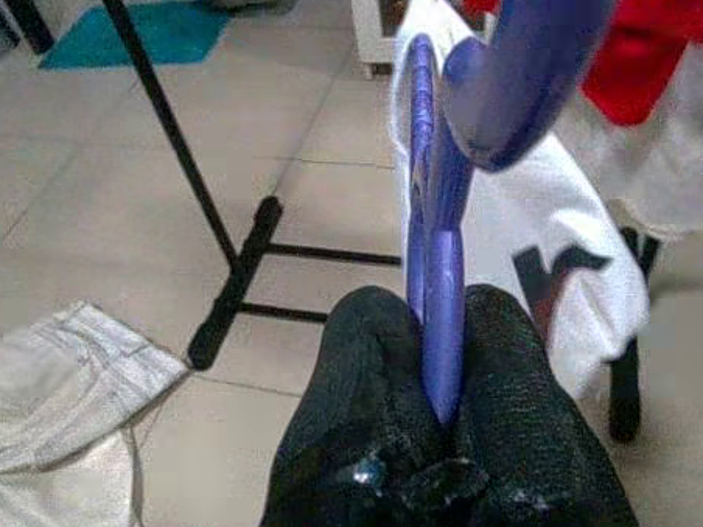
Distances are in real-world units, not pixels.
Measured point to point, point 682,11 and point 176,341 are 89 centimetres apart.
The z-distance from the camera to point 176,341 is 110 centimetres.
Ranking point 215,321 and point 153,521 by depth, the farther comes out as point 215,321.
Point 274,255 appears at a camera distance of 120 centimetres.
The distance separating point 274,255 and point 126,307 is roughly 28 centimetres.
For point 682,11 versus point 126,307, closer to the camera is point 682,11.
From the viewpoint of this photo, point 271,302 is 113 centimetres away.
